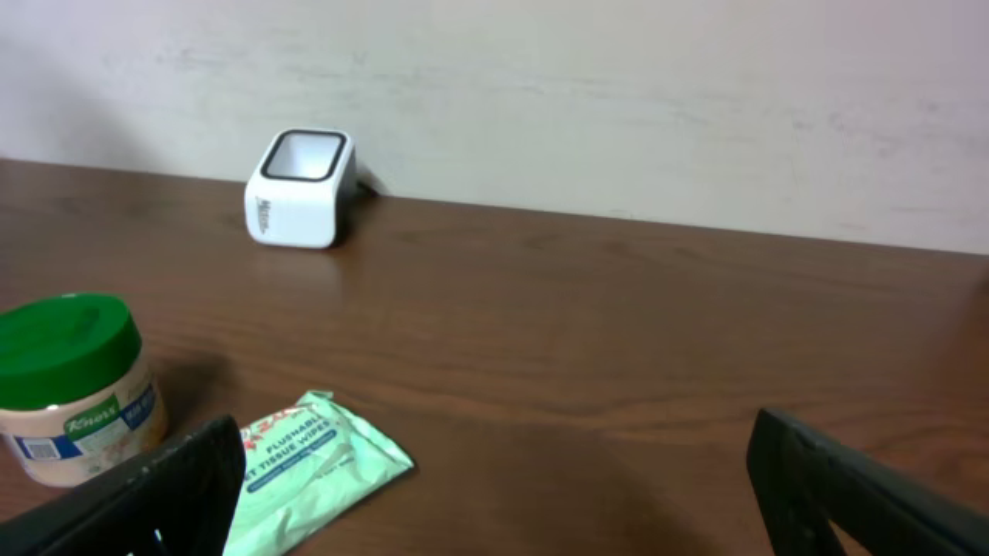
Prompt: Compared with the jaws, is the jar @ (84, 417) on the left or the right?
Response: left

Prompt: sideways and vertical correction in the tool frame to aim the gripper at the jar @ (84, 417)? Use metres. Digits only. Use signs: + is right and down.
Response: -0.192, 0.087

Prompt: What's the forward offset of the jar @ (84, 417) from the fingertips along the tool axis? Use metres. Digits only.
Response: 0.112

